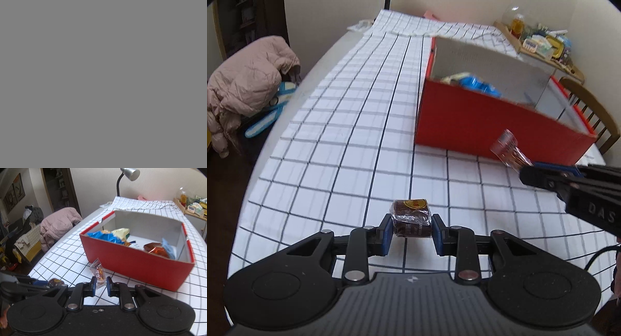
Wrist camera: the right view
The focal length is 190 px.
Prompt: Which has the larger distance to the camera, the red box at <487, 127> or the small brown wrapped cake at <411, 218>? Format: JSON
Response: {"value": "red box"}

Prompt: Find the depth of the white checked cloth at <352, 134>. In cm, please. Format: JSON
Response: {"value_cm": 28.0}

Prompt: Set the gripper width for the small brown wrapped cake at <411, 218>: how wide is it? In cm, please. Format: JSON
Response: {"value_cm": 2.8}

Prompt: Q: distance between the small brown wrapped cake at <411, 218> and the white checked cloth at <352, 134>? In cm, please. Format: JSON
Response: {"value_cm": 18.7}

